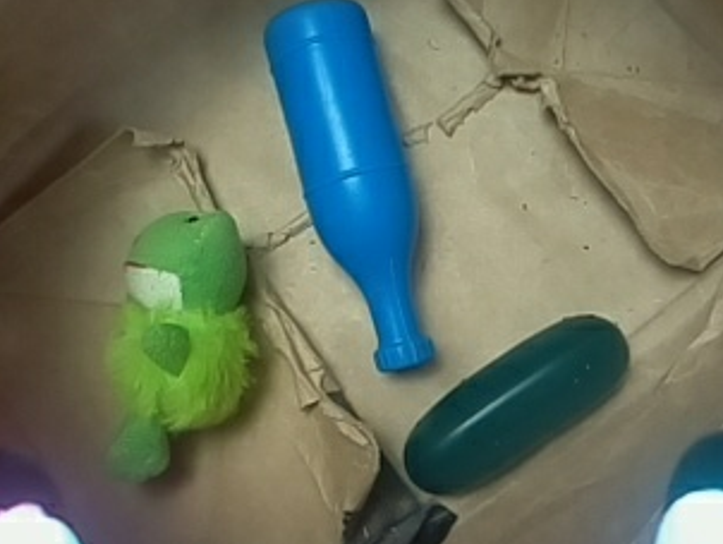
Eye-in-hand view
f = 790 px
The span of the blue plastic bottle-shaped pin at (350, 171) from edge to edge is 3.1 cm.
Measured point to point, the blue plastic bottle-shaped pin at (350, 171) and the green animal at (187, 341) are 6.6 cm apart.
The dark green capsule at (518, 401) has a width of 2.9 cm.
